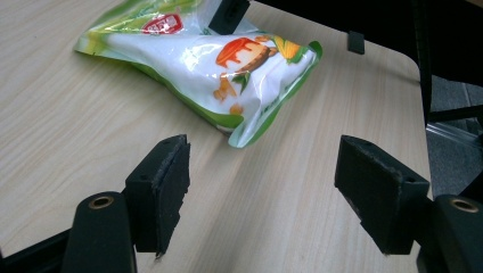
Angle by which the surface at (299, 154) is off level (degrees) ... 0°
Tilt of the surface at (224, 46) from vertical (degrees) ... 76°
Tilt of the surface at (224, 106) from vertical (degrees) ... 39°
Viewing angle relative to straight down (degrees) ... 35°
